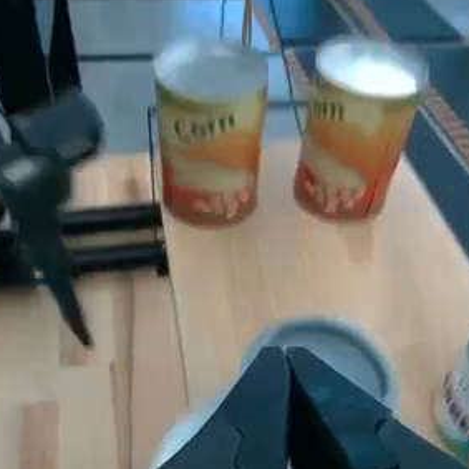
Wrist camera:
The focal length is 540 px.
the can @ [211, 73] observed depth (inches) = 11.7
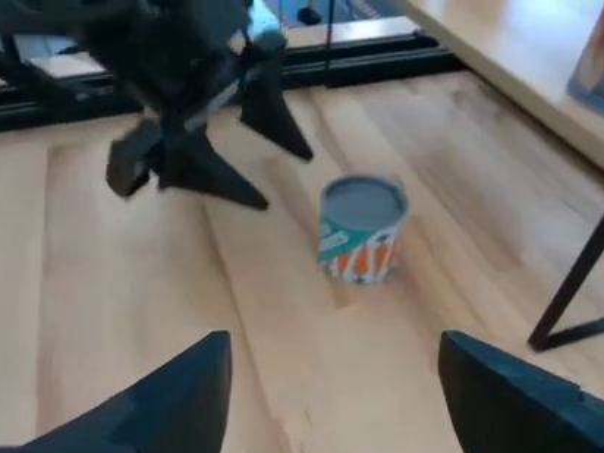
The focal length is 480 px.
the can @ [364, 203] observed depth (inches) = 14.0
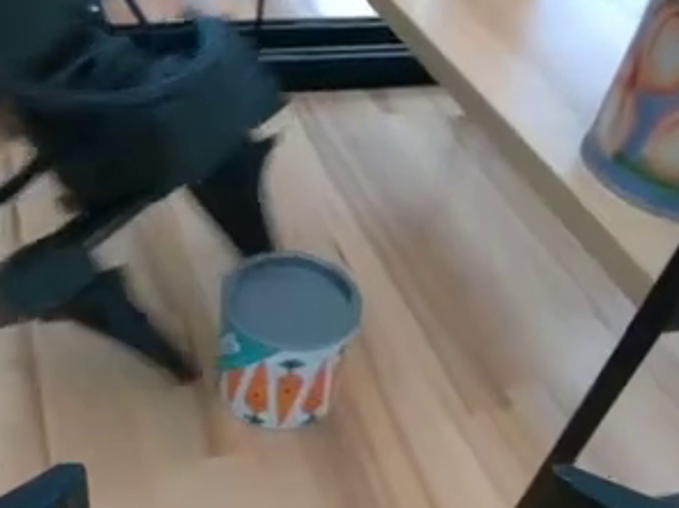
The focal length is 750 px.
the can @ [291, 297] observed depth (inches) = 13.6
